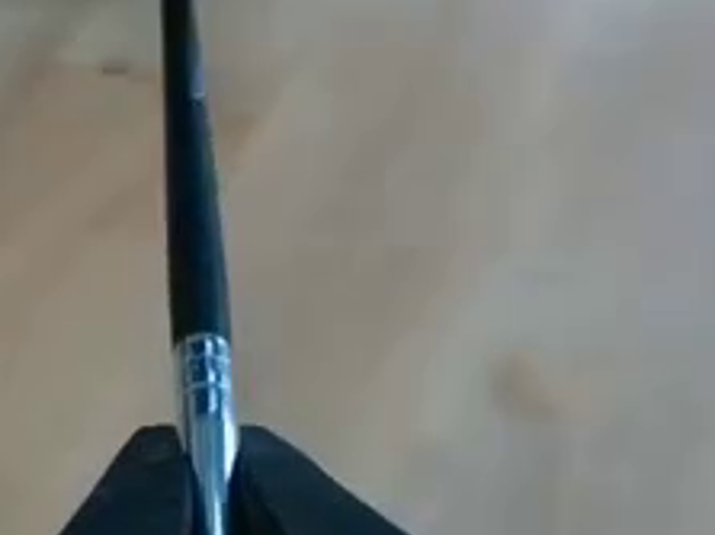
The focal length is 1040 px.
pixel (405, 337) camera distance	158mm
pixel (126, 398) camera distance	147mm
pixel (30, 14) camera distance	196mm
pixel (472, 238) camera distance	170mm
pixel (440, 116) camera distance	185mm
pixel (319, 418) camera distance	149mm
